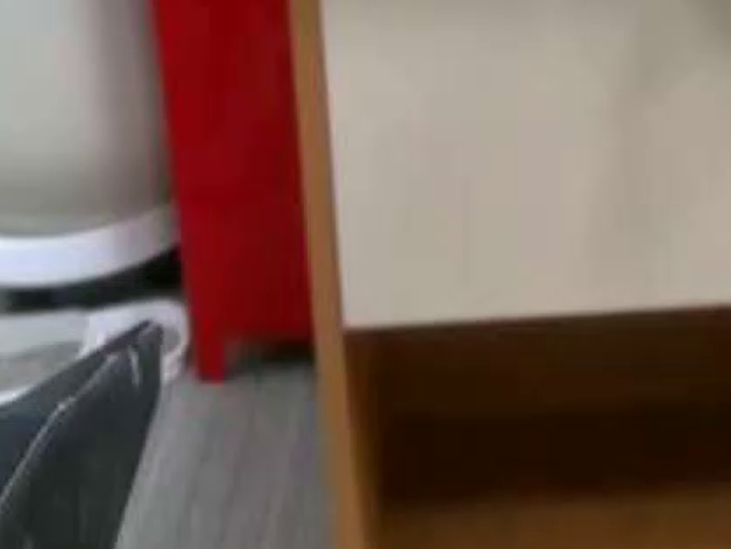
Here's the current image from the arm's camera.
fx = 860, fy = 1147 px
true distance the point at (x=211, y=150) to the point at (x=728, y=210): 0.605m
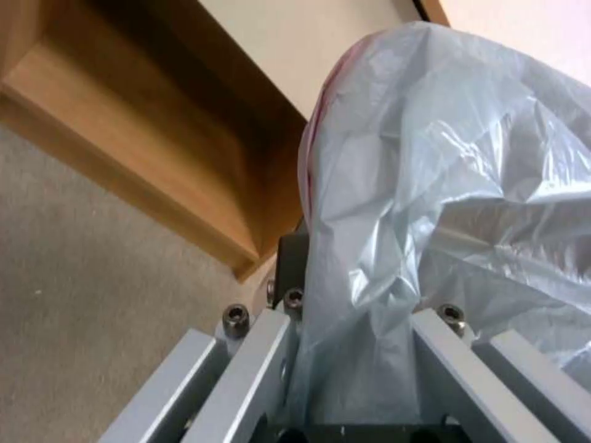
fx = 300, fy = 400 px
true distance the point at (x=204, y=233) to the point at (x=71, y=253): 0.179m
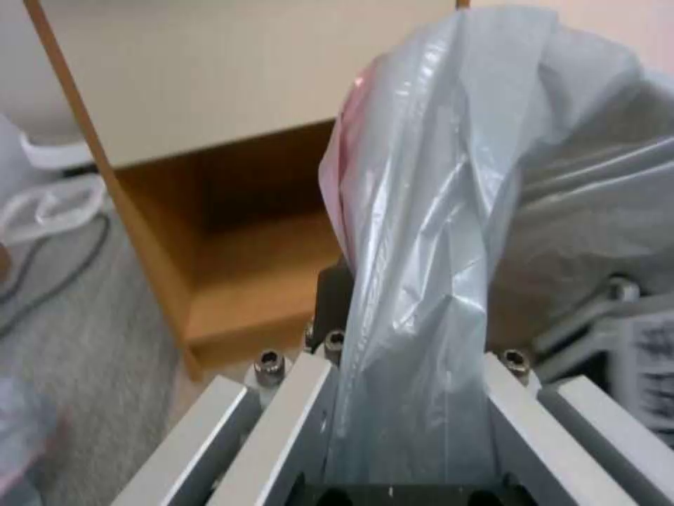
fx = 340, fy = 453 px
true distance the point at (x=56, y=114) to the point at (x=331, y=100): 0.858m
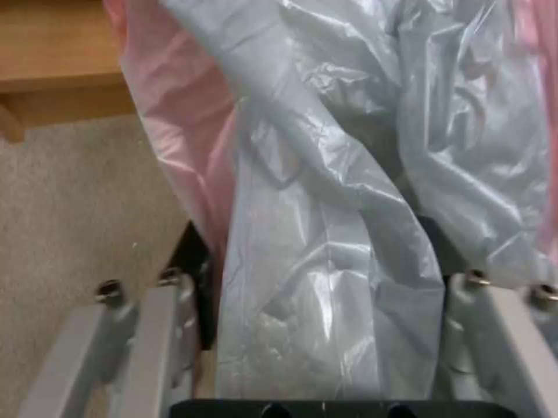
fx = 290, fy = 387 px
true distance the point at (x=70, y=160) to the point at (x=16, y=68): 0.101m
